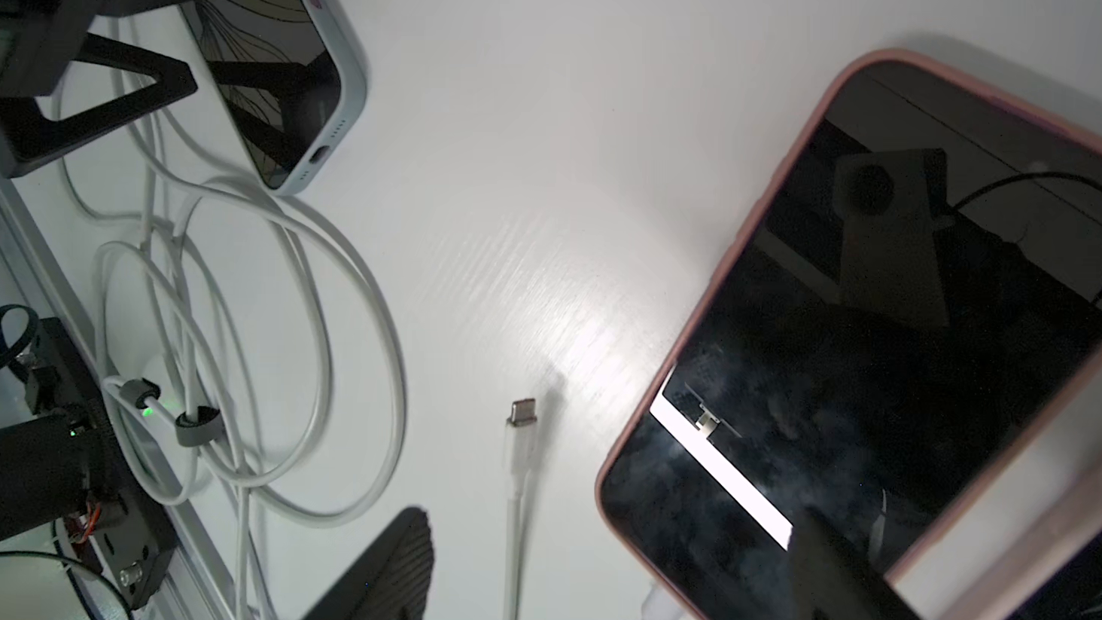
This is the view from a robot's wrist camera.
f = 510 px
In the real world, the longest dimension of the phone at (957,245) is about 14.9 centimetres.
